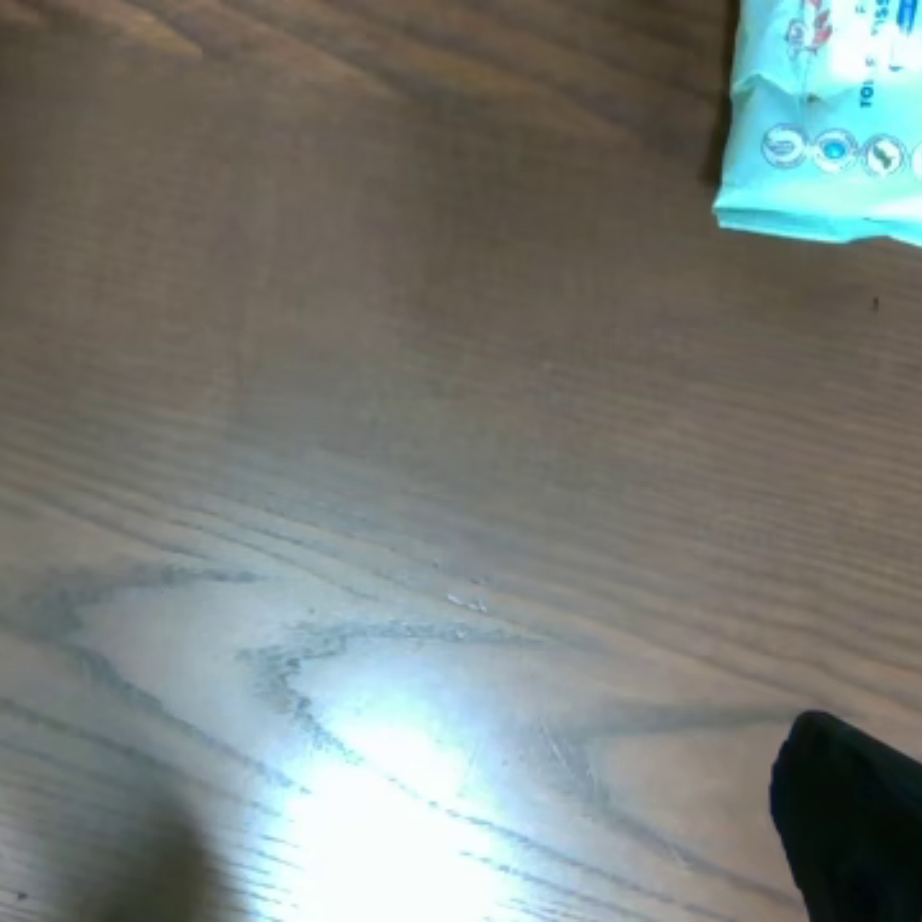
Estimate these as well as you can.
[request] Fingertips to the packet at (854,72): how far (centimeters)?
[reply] 27.0 cm
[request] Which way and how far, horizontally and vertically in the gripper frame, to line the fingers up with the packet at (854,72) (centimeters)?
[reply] right: 15.1 cm, up: 6.9 cm
